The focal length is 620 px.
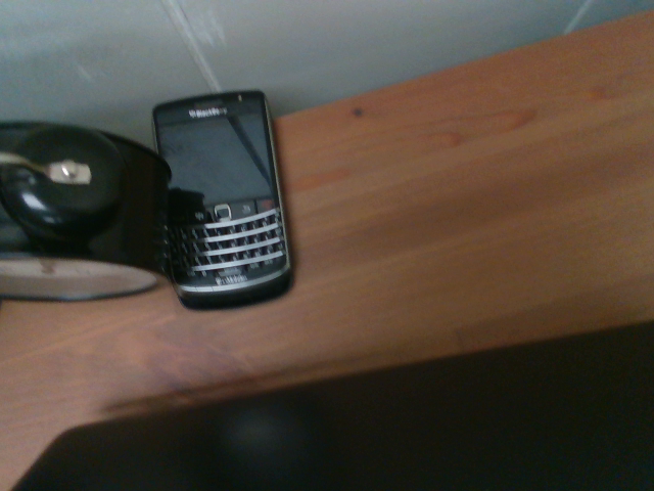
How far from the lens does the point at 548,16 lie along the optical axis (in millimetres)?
355

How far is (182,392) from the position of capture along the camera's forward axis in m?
0.291

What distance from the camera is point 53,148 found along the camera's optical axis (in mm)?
197

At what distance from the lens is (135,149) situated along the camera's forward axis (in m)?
0.237

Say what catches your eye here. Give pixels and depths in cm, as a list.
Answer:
- keypad phone (223, 199): 29.0 cm

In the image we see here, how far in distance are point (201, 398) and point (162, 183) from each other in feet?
0.344

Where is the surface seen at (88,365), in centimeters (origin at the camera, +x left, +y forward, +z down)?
(11.2, 29.3, 5.9)

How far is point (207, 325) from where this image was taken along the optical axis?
295 mm

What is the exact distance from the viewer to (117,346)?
0.294 meters

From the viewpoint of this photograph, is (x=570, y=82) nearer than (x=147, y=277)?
No

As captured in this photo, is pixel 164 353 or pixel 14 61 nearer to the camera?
pixel 14 61

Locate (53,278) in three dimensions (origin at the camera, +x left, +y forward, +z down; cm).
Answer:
(10.7, 24.3, 1.5)

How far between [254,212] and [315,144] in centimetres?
4.7

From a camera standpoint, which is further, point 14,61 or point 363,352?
point 363,352

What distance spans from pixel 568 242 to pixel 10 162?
0.241m

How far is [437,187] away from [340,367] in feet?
0.325

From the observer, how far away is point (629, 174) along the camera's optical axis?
0.305 meters

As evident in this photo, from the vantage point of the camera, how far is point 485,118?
0.308m
